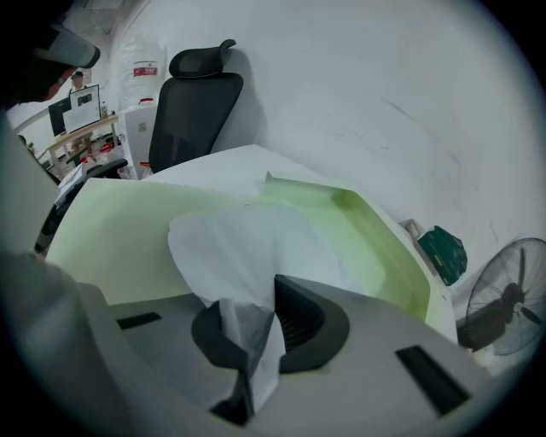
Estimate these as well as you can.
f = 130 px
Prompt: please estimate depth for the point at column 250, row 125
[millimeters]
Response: 458 millimeters

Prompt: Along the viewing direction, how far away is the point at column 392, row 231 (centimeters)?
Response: 18.0 centimeters

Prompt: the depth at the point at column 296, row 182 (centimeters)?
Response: 20.6 centimeters

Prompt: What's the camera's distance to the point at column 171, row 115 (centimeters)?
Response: 40.2 centimeters

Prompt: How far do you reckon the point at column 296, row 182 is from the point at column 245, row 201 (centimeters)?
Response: 9.3 centimeters

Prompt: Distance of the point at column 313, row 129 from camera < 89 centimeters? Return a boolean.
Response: true

